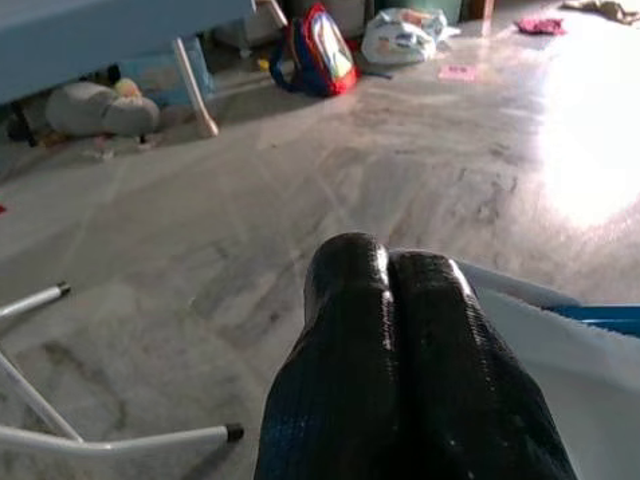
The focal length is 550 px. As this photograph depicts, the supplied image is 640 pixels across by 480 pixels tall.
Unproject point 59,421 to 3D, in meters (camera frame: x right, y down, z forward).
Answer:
(-0.399, 0.279, 0.862)

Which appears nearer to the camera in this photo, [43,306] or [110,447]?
[110,447]

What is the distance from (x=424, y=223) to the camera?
132.0 cm

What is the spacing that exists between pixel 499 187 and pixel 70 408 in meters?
1.11

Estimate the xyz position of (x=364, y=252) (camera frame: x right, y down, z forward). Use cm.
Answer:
(0.7, 0.2, 8.5)

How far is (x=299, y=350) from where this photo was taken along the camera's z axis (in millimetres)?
67

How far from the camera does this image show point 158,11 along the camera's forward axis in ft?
1.39

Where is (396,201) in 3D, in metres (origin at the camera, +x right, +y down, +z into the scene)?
(0.198, -0.098, 1.394)

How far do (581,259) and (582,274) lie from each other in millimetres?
48

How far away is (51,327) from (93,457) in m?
0.42

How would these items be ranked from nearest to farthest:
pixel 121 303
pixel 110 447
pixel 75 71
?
pixel 75 71 → pixel 110 447 → pixel 121 303

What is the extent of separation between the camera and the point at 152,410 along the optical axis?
96.3 centimetres

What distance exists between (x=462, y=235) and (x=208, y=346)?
0.63m

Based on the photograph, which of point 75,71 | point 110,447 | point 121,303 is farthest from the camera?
point 121,303

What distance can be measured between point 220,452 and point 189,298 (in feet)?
1.21

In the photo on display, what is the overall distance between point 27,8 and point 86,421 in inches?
30.67

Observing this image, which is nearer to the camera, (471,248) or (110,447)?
(110,447)

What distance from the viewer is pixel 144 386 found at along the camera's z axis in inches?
39.48

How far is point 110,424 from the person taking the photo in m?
0.95

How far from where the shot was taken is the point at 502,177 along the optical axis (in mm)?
1462

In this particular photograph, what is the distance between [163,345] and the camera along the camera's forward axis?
1.07 meters

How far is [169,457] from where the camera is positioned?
897 mm

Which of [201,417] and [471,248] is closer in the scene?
[201,417]
